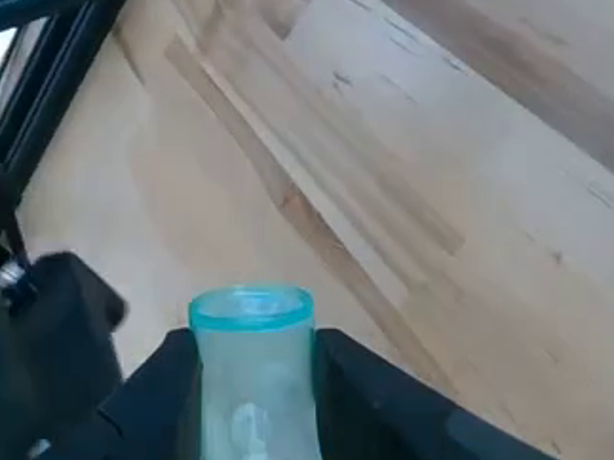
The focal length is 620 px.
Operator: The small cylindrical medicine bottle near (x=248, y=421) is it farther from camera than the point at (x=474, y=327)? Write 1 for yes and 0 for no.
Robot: 0
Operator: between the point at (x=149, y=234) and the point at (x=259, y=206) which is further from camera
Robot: the point at (x=149, y=234)
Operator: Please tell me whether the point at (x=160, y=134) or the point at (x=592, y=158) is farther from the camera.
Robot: the point at (x=160, y=134)
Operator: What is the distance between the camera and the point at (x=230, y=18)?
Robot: about 14.4 in
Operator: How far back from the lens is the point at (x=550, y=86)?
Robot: about 9.3 in
